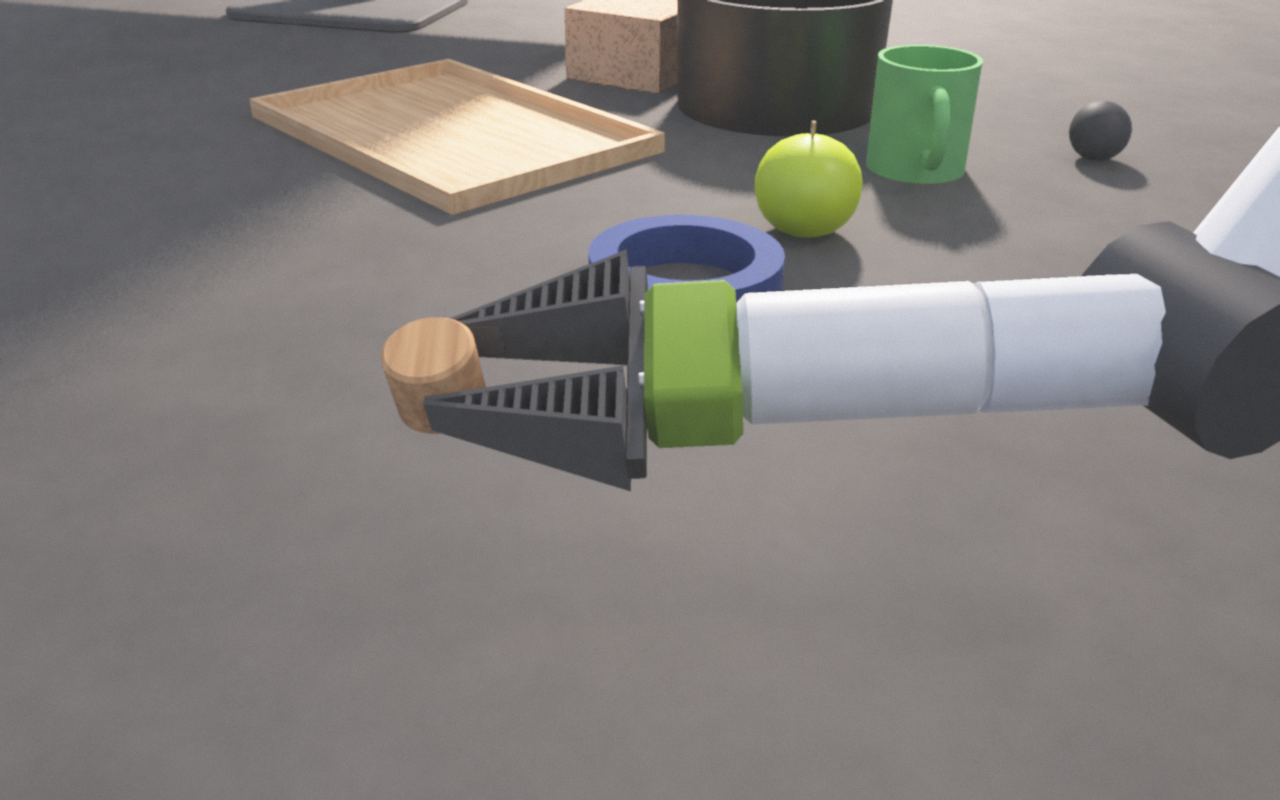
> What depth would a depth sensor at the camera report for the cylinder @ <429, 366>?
around 36.9 centimetres
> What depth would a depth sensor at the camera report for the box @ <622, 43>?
around 97.1 centimetres
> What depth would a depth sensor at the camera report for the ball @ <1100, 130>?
around 81.0 centimetres
